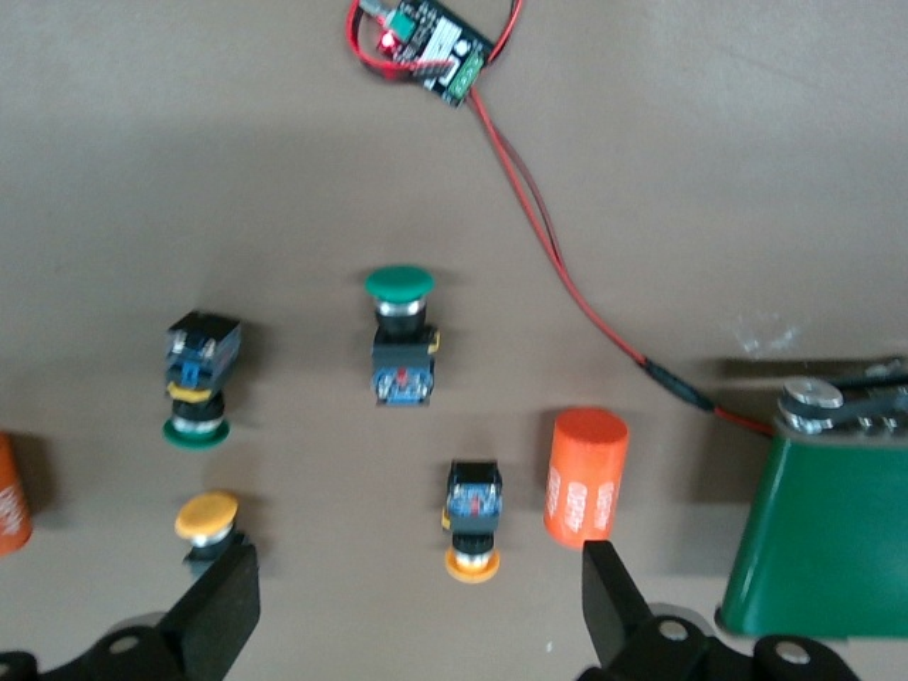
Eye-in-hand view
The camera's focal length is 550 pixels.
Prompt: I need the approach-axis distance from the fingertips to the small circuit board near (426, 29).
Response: Approximately 11.8cm

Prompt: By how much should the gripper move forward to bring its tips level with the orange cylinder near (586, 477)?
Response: Approximately 16.6cm

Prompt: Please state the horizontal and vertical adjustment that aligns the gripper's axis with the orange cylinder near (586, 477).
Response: 8.8cm right; 3.2cm down

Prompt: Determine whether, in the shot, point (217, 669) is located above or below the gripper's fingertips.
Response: Below

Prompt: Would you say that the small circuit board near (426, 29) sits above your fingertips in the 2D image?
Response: Yes

